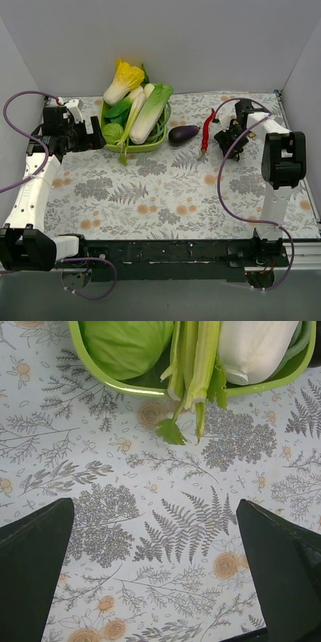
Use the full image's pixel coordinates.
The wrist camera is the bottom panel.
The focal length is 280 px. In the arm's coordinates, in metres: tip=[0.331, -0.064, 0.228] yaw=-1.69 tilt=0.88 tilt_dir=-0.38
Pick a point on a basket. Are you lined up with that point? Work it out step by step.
Basket: at (150, 389)
Spot straight below the gripper: (105, 480)
Gap right in the picture ≈ 0.032 m
Gap up in the picture ≈ 0.093 m
Picture right, in the arm's axes = (cos(yaw), sin(yaw)) = (cos(-1.69), sin(-1.69)) = (-0.119, -0.993)
Picture up, in the arm's axes = (-sin(yaw), cos(yaw)) = (0.993, -0.119)
Move = gap right * picture right + gap up * picture up = 0.032 * (-0.119, -0.993) + 0.093 * (0.993, -0.119) = (0.089, -0.043) m
Target = tip + move = (0.331, -0.064) + (0.089, -0.043) = (0.420, -0.107) m
Length of the move = sqrt(0.089^2 + (-0.043)^2) = 0.099 m
Lined up (within 0.02 m)? 0.099 >= 0.02, so no
